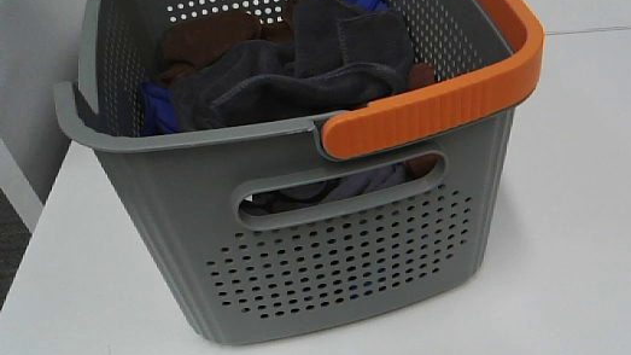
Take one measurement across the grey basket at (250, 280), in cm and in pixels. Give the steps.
Actual span ~ 25.8 cm
Opposite edges: (63, 128), (490, 219)
Span in the image = sqrt((490 - 63)**2 + (219 - 128)**2) = 437 px
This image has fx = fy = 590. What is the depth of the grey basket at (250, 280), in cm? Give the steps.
Distance from the camera = focal length * actual span / span in the image = 590 * 25.8 / 437 = 34.8 cm
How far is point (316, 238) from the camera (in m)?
0.35
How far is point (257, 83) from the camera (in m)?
0.48
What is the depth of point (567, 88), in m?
0.63
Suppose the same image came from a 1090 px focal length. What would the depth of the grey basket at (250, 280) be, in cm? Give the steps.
Distance from the camera = focal length * actual span / span in the image = 1090 * 25.8 / 437 = 64.4 cm
